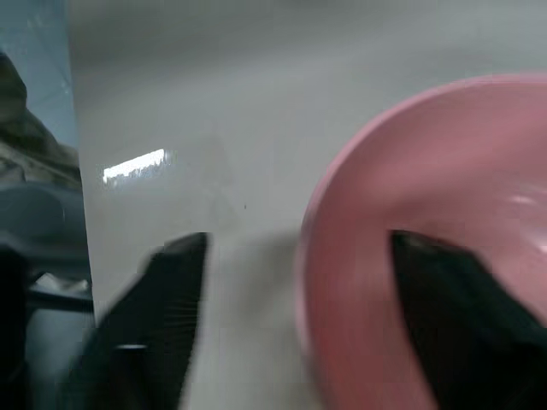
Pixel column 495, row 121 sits 10.6 centimetres from the camera.
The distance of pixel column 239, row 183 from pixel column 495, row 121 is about 10.9 centimetres.
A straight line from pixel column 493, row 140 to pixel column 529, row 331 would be 7.3 centimetres long.
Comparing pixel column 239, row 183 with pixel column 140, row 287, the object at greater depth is pixel column 239, row 183.
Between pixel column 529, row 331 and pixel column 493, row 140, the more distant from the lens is pixel column 493, row 140.
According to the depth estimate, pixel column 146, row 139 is 18.3 centimetres from the camera.
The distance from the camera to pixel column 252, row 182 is 17.0 centimetres.
